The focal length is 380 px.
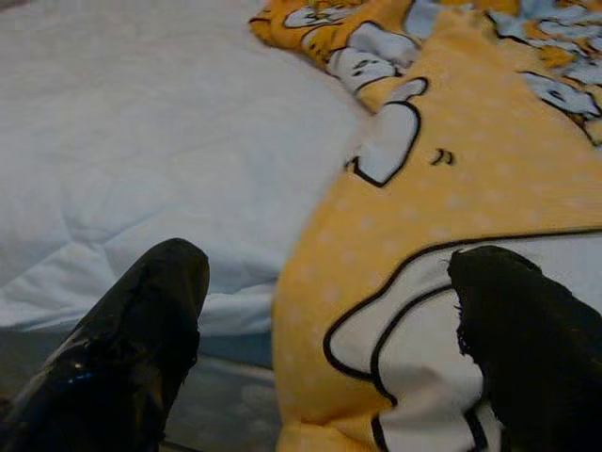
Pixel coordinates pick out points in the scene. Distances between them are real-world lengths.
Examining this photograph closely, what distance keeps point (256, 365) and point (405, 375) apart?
0.526ft

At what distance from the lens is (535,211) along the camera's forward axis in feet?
0.797

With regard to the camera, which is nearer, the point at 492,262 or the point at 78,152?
the point at 492,262

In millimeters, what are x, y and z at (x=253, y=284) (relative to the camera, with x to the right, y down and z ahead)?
(-36, 47, 300)

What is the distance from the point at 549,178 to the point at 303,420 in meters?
0.237

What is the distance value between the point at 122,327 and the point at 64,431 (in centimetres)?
1.6

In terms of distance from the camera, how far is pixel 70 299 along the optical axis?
33.7 cm

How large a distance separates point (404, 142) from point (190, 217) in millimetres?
194

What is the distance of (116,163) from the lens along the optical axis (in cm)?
41.2

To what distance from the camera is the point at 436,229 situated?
0.820ft

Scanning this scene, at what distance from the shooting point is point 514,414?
75mm

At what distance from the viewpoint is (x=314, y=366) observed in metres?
0.247

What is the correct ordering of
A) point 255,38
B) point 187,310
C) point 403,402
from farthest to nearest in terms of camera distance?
1. point 255,38
2. point 403,402
3. point 187,310

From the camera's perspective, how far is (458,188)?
26.8 cm

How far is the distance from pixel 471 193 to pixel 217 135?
292 mm

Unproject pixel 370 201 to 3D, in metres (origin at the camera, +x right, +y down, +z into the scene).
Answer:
(0.051, -0.016, 0.281)

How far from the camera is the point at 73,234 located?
0.353 metres

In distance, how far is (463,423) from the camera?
0.604 feet

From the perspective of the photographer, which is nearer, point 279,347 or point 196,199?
point 279,347

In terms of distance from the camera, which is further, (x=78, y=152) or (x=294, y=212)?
(x=78, y=152)

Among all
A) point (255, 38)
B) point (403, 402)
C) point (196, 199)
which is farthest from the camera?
point (255, 38)

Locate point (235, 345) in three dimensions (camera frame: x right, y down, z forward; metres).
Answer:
(-0.053, 0.100, 0.317)

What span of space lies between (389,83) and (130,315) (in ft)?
1.463
